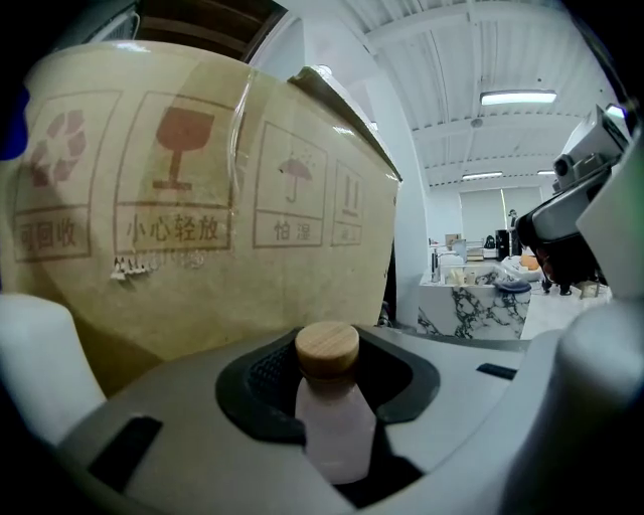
pixel of the box: <201, 201>
distance camera to pixel <361, 200> (millimetres): 149
